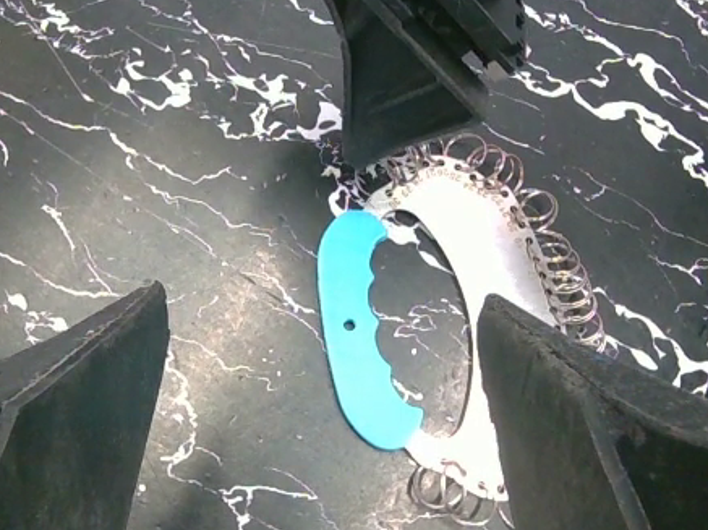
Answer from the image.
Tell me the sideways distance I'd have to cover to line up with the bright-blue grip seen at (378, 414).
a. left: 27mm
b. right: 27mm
b.
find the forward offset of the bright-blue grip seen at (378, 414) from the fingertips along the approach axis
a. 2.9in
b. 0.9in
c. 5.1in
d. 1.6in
d.
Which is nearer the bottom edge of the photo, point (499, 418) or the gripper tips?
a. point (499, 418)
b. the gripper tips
a.
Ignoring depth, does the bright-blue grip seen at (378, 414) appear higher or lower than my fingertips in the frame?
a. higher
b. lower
b.
